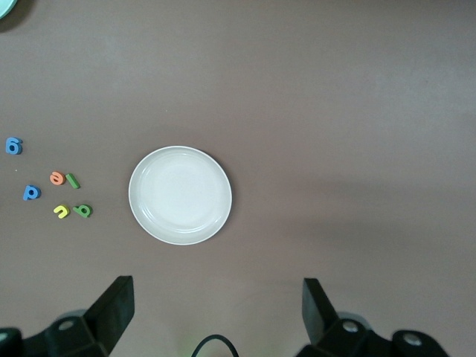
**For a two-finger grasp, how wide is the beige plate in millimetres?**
The span of the beige plate from edge to edge is 201 mm.

